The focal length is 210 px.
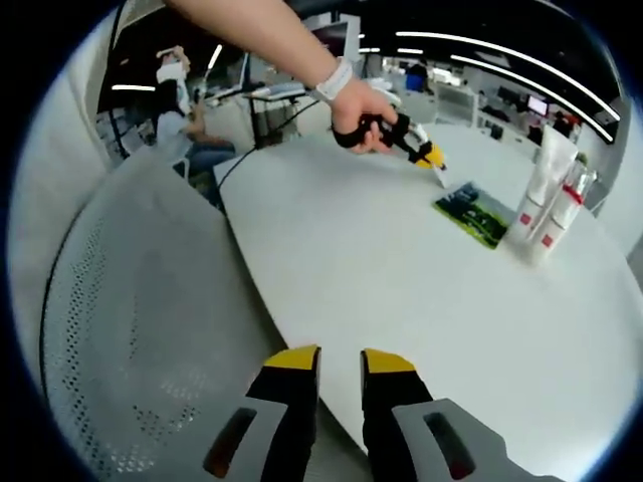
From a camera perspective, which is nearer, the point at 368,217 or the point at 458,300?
the point at 458,300

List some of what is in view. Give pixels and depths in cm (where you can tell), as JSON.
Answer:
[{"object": "perforated grey chair", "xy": [131, 331]}, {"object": "packet", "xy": [472, 213], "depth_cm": 27.4}]

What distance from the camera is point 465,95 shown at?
1.155 meters

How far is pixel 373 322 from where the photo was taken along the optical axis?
0.175 meters

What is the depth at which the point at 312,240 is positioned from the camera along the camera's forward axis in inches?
9.50

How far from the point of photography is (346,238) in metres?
0.243

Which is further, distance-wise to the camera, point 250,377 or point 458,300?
point 458,300

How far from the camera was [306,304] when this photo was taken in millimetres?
187

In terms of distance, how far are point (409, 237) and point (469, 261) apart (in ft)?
0.268

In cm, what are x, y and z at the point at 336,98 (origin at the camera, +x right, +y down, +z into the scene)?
(0.1, -18.0, 20.4)

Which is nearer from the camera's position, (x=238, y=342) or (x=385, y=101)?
(x=238, y=342)

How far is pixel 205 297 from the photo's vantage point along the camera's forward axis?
155mm

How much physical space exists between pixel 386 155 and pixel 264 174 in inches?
9.97

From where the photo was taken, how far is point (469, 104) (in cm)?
119.4

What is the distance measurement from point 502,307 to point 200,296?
29.8 cm

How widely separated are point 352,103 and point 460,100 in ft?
6.082

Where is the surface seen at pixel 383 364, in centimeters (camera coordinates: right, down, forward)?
(2.2, 5.2, 8.5)

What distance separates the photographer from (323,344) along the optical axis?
6.37 inches
